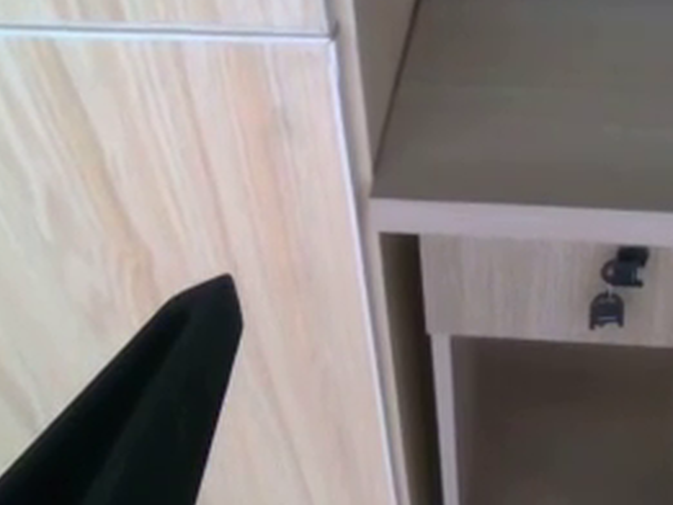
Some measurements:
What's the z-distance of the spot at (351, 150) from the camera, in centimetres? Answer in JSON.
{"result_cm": 54.5}
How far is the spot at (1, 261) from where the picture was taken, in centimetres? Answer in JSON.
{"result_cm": 64.6}
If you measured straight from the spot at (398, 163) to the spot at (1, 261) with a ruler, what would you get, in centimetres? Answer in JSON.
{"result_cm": 29.1}
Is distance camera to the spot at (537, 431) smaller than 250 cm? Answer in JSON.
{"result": true}
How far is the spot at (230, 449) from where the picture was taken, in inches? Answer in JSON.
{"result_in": 30.4}
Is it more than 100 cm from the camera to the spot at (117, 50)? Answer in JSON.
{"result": false}
